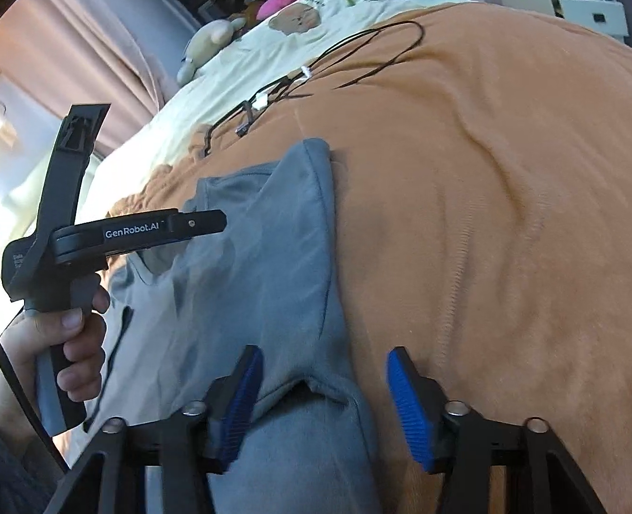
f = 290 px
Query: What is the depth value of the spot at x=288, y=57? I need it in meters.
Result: About 0.693m
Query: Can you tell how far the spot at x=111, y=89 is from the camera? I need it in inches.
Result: About 36.9in
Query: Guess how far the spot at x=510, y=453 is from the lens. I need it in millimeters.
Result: About 58mm
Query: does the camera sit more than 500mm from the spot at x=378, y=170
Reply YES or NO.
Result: NO
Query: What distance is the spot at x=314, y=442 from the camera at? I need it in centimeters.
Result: About 13.4cm
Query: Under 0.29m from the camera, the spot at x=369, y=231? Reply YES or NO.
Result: YES
